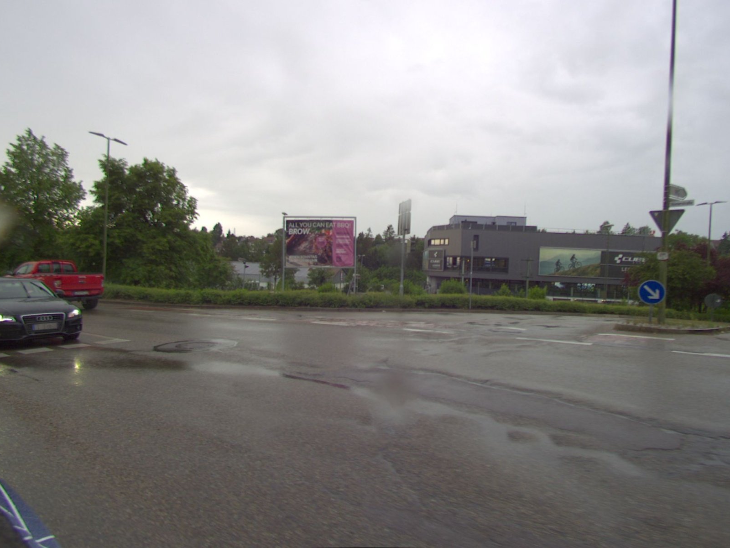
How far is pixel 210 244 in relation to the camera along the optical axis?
2926cm

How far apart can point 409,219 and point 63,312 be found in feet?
42.5

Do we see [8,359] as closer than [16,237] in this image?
Yes

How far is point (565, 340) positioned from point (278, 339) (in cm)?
627

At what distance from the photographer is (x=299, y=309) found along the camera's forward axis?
18.9 metres

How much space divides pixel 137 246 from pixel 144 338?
16.3 meters

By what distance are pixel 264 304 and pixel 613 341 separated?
44.5 ft

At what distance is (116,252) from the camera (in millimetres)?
25473

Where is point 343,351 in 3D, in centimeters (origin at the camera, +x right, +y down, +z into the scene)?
(-91, 331, 2004)

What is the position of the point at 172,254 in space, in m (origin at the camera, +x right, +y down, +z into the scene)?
(-11.18, -1.08, 26.57)

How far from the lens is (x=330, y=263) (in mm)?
20052

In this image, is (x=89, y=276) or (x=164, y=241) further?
(x=164, y=241)

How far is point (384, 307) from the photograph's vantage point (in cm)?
1898

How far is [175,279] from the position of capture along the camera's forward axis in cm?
2641

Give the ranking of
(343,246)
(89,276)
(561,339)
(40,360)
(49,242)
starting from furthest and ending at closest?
(49,242)
(343,246)
(89,276)
(561,339)
(40,360)

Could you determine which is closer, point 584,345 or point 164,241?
point 584,345

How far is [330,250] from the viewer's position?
19990mm

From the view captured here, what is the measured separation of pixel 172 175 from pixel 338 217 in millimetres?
12593

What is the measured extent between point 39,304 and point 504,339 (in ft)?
32.3

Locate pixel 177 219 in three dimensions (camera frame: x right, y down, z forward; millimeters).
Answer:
(-10494, -2961, 25626)

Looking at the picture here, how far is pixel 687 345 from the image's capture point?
8.94 m

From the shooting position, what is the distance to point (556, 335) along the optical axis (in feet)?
36.3

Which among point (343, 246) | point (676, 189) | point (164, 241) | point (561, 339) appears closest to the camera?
point (561, 339)
